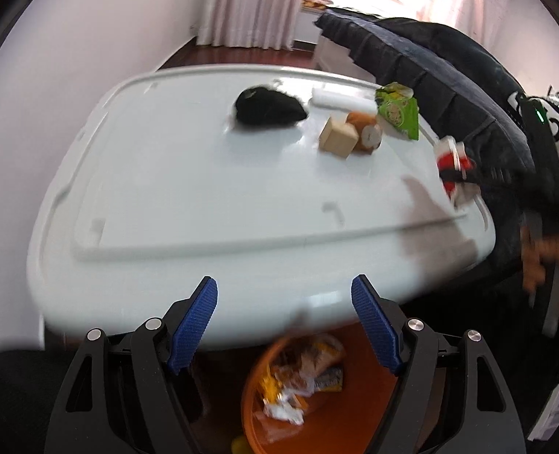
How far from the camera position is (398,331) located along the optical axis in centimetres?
6.9

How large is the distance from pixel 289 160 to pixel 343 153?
0.071 m

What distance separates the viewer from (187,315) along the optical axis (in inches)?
3.23

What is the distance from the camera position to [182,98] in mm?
283

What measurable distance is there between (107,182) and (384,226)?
0.984 ft

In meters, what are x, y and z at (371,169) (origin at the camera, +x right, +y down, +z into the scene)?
(0.117, -0.073, 0.261)

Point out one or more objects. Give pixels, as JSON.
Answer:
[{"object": "orange bin", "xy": [320, 425]}]

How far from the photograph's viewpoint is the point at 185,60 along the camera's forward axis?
1.239 metres

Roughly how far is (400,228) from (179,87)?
0.395 m

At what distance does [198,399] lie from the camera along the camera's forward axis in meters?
0.276

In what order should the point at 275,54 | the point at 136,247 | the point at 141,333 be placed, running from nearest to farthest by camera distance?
the point at 141,333
the point at 136,247
the point at 275,54

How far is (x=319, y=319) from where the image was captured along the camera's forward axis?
6.35 inches

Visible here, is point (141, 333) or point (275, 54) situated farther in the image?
point (275, 54)

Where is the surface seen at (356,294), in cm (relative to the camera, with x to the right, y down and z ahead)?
(4.0, 3.5, 10.8)

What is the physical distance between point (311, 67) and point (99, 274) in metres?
1.622

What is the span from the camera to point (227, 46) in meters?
1.435

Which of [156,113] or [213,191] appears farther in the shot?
[156,113]

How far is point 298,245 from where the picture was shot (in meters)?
0.189
